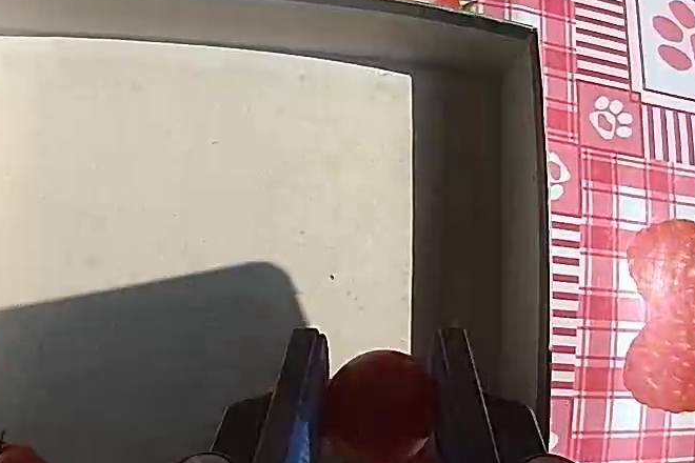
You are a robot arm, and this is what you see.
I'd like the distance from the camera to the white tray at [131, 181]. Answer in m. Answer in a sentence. The z-distance from the camera to the white tray at [131, 181] is 0.212 m.
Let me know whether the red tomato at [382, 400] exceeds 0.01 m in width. Yes
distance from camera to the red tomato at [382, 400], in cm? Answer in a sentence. The z-distance from the camera to the red tomato at [382, 400] is 11.4 cm.
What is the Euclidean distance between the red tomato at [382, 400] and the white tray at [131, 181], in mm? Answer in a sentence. Measured point to point, the red tomato at [382, 400] and the white tray at [131, 181] are 136 mm apart.
